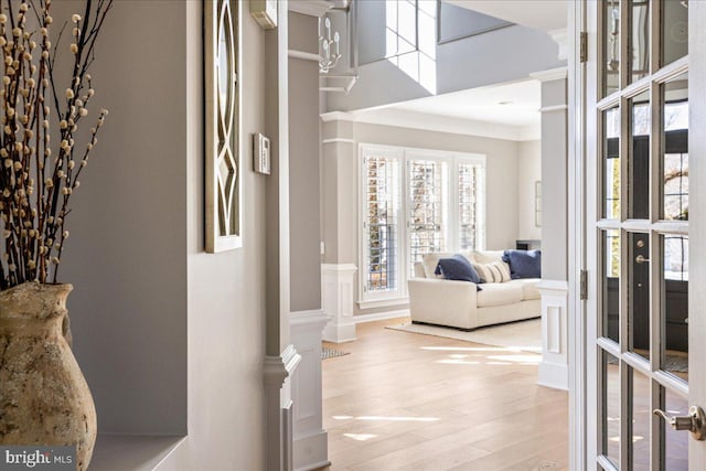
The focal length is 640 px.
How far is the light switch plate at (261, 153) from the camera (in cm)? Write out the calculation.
Edge pixels: (261, 133), (261, 174)
Real size ~ 11.7 cm
Size in pixels = 174 - 133 = 41 px
Depth = focal length * real size / size in pixels = 640 * 11.7 / 41 = 182.6 cm
